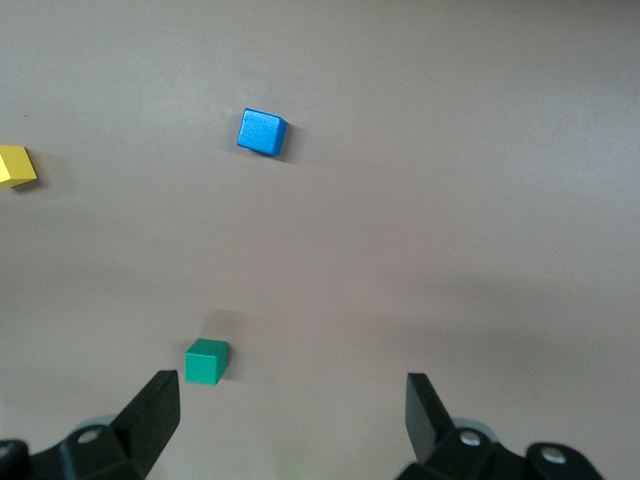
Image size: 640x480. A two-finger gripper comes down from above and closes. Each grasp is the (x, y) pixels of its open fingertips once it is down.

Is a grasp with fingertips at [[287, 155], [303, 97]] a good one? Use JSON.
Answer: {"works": false, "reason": "slips"}

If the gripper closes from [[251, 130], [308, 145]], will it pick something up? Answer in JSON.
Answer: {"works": false, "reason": "finger_hits_object"}

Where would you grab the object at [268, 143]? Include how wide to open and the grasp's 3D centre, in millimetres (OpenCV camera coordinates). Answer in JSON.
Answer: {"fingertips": [[238, 126], [289, 140]], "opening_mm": 72, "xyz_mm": [-79, -147, 527]}

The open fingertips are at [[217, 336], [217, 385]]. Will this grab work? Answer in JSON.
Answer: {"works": true}

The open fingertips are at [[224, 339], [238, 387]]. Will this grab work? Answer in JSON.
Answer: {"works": false, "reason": "slips"}

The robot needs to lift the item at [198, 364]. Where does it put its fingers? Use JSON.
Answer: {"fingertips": [[194, 337], [222, 380]]}

